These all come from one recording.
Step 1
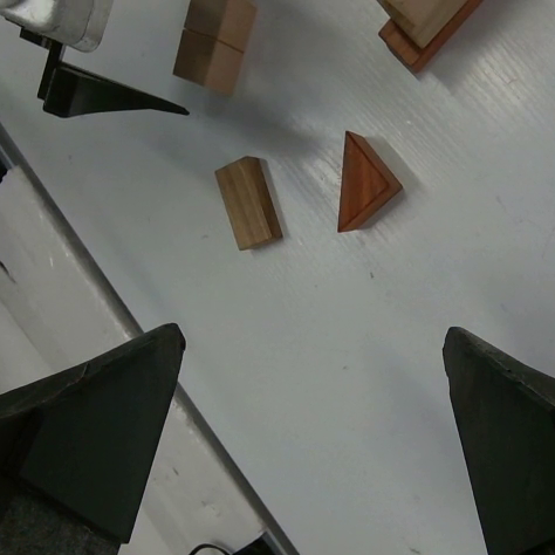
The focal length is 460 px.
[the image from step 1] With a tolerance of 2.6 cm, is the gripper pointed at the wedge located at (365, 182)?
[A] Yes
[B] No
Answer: [B] No
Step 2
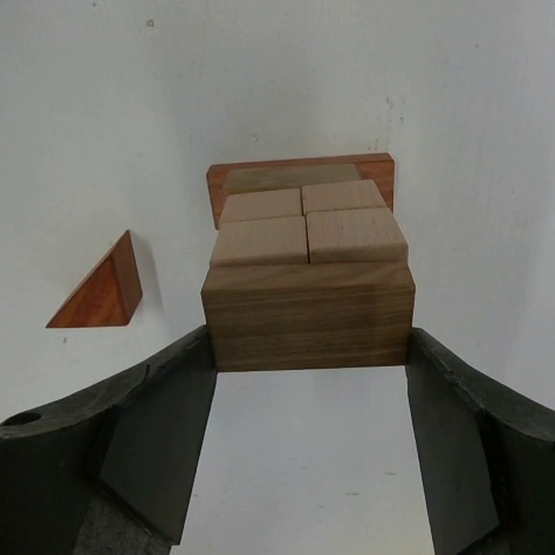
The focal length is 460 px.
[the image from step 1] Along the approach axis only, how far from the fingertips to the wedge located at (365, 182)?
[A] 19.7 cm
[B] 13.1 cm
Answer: [B] 13.1 cm
